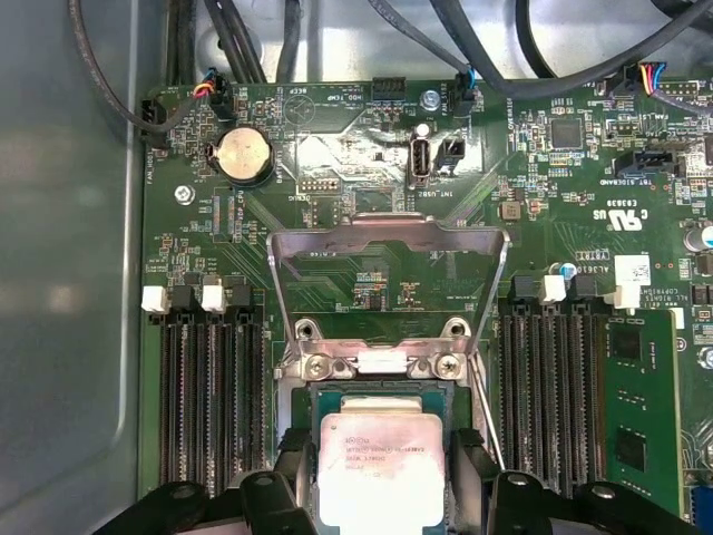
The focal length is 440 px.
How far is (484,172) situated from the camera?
0.549 ft

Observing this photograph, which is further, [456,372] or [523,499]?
[456,372]

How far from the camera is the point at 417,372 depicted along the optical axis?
6.19 inches

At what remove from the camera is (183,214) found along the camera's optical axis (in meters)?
0.168

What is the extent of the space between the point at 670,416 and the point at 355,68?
6.60 inches

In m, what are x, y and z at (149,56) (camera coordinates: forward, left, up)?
(0.177, 0.082, 0.087)

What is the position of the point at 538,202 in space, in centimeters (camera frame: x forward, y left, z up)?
(16.6, -7.0, 2.6)

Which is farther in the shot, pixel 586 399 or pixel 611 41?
pixel 611 41

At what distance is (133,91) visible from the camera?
0.164 metres

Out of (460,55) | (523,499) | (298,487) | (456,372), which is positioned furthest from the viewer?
(460,55)

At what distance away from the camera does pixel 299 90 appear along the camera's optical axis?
171 millimetres

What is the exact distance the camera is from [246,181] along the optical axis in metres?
0.163

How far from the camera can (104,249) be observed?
147mm

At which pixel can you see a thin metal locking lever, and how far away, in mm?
(487, 418), 159 mm

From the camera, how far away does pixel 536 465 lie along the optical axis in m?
0.157

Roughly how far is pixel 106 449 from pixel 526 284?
151 millimetres

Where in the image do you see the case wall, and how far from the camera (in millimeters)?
(67, 280), 129 millimeters

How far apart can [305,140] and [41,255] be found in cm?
9.5

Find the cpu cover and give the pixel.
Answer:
[384,223]

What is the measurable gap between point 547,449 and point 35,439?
16.0 cm
